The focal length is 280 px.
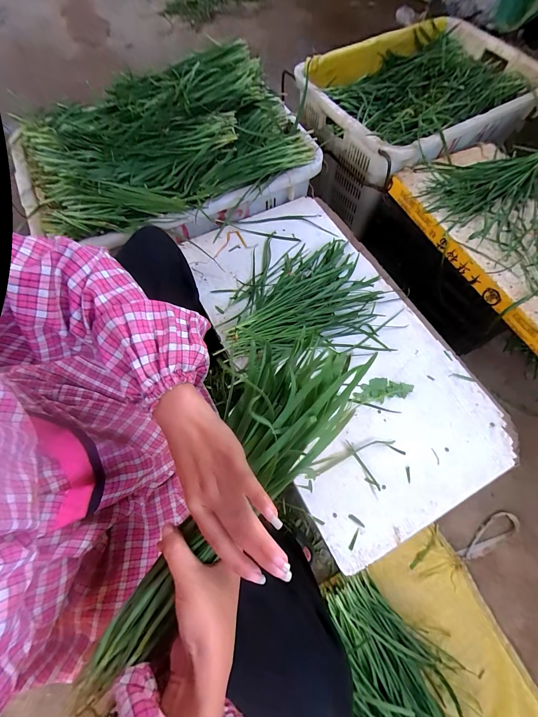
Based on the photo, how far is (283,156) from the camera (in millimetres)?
610

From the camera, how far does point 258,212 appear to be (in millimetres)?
678

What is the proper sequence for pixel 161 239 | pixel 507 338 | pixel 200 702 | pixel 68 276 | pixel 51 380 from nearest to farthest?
pixel 200 702 → pixel 68 276 → pixel 51 380 → pixel 161 239 → pixel 507 338

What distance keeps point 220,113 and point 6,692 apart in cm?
90.7

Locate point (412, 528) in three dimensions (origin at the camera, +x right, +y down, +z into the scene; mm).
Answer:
(222, 264, 441)

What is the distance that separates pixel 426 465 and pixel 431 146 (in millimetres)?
760

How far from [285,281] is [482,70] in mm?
949

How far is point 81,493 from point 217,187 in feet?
1.872

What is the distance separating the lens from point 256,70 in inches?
24.68

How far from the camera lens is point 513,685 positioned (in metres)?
0.556

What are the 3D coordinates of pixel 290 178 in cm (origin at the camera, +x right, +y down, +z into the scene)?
(4.8, -40.9, 64.7)

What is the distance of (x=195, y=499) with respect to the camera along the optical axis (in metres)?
0.220

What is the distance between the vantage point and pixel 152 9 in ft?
4.223

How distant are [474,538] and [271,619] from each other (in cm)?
58.7

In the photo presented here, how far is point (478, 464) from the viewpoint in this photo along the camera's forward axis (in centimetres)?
47.6

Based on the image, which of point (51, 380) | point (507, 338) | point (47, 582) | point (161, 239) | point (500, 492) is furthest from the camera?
point (507, 338)

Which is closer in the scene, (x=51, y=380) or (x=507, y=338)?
(x=51, y=380)

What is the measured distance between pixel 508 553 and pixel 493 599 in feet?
0.339

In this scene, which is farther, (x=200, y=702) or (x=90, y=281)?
(x=90, y=281)

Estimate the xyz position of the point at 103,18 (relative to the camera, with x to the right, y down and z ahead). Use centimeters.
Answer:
(-73.9, -151.9, 126.4)

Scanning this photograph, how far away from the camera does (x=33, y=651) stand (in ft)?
0.938

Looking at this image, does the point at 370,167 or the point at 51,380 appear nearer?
the point at 51,380

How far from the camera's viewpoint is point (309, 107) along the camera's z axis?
78.6 centimetres
